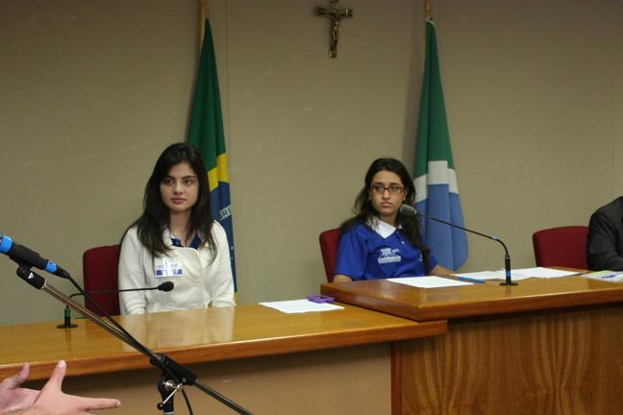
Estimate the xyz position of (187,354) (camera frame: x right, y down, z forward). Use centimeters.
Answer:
(-35, 41, 266)

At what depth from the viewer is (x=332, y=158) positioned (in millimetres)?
5805

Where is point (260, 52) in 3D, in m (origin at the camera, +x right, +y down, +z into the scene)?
(-0.30, -0.90, 5.57)

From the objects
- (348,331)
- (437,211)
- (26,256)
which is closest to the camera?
(26,256)

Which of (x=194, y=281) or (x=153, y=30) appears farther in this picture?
(x=153, y=30)

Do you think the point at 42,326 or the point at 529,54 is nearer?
the point at 42,326

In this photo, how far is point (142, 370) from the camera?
2.73 metres

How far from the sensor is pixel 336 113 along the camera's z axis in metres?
5.81

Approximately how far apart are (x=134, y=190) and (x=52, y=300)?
739 mm

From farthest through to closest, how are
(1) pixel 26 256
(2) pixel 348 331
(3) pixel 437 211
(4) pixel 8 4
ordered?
(3) pixel 437 211 → (4) pixel 8 4 → (2) pixel 348 331 → (1) pixel 26 256

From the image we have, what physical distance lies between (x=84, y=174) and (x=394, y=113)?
6.49ft

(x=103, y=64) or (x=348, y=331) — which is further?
(x=103, y=64)

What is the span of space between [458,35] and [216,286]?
300cm

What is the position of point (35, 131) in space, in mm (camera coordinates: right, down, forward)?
(-1453, -400, 5040)

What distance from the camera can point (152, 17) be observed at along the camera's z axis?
529 centimetres

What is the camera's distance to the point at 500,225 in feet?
20.8

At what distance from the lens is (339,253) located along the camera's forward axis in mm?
4243

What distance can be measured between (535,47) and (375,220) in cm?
271

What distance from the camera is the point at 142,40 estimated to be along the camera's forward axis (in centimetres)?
528

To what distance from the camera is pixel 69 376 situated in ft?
8.51

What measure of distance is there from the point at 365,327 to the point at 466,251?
314 centimetres

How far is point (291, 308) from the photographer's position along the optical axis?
3.34 meters

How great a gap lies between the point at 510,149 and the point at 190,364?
163 inches
